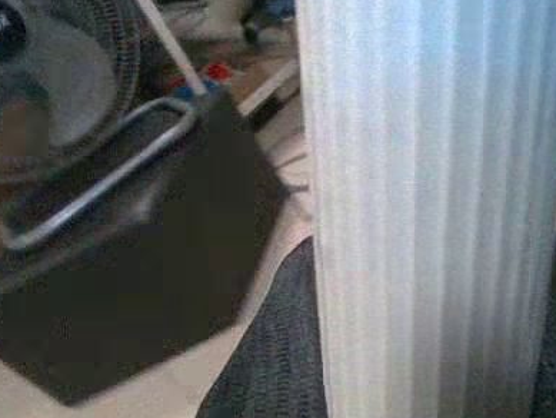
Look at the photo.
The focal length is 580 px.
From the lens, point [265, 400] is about 6.3 centimeters away.
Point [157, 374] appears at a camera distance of 103.1 centimeters.
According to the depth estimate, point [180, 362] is 102.7 centimeters from the camera.
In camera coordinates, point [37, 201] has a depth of 101.2 centimeters.
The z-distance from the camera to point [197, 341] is 106.0 centimeters.
